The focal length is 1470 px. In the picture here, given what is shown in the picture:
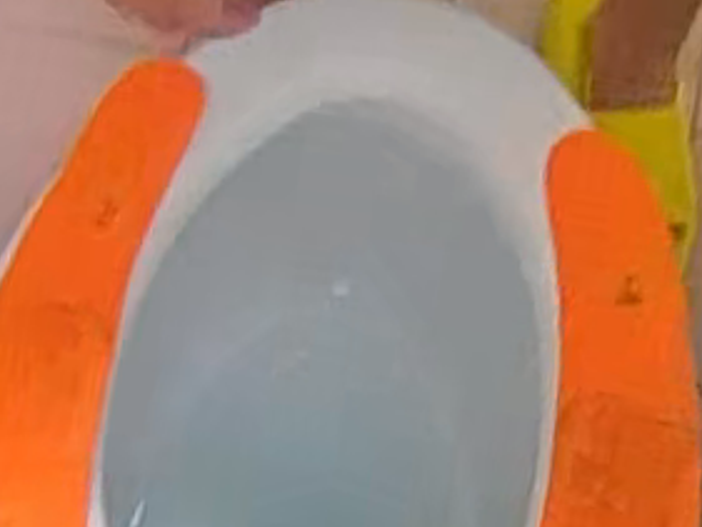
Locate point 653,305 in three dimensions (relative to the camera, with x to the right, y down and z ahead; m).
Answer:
(0.142, 0.020, 0.702)

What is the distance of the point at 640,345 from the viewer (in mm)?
697

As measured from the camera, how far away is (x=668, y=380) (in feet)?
2.263

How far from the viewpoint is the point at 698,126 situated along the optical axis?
1.183 meters

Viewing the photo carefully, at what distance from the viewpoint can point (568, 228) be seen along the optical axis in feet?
2.352

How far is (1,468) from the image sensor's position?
0.670 m

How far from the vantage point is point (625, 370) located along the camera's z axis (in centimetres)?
69.2

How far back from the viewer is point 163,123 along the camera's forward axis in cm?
72.4

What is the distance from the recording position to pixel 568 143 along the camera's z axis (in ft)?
2.380

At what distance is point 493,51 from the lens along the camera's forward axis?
74.4 cm

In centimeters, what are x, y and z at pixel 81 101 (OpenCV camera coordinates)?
(-23.2, -13.9, 126.2)
